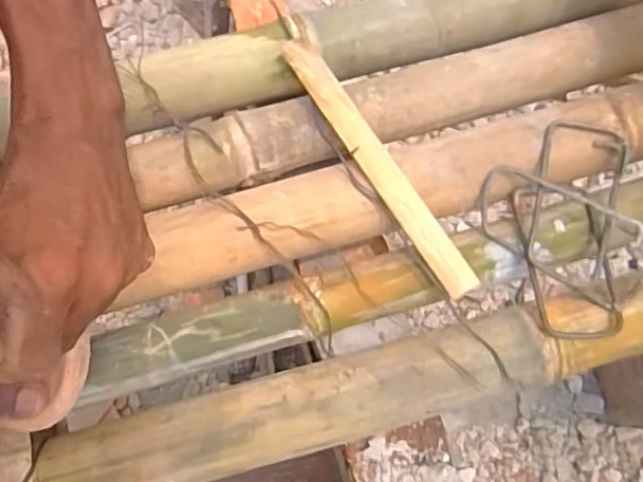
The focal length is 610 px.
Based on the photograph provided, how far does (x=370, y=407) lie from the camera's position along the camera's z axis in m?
0.44

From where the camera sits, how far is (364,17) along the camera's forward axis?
1.683ft

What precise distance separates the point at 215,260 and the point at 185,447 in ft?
0.45

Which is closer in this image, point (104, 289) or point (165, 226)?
point (104, 289)

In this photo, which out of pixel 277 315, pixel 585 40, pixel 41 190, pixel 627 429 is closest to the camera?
pixel 41 190

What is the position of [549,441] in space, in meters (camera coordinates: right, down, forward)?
(0.833, 0.733, 2.282)

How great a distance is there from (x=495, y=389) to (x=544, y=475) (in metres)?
2.07

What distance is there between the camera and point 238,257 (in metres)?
0.47

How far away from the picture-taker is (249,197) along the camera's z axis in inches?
18.66

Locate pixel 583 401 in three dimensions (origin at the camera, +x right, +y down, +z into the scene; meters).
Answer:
(0.960, 0.589, 2.298)

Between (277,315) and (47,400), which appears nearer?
(47,400)

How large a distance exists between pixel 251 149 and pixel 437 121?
0.16m

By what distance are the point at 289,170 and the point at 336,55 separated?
0.11 m

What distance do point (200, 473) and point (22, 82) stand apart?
29.3 cm

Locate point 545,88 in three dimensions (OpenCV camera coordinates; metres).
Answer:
(0.186, -0.127, 0.518)

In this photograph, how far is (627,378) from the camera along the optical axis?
6.567ft

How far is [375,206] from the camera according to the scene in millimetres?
468

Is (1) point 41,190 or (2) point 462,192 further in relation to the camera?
(2) point 462,192

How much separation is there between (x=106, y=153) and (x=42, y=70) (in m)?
0.05

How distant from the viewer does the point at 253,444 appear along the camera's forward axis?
1.435 feet

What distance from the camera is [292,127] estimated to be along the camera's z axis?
0.50 meters

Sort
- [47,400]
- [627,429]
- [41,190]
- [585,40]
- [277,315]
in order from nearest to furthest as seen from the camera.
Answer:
[41,190] < [47,400] < [277,315] < [585,40] < [627,429]

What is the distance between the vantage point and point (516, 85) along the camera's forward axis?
51.0 cm
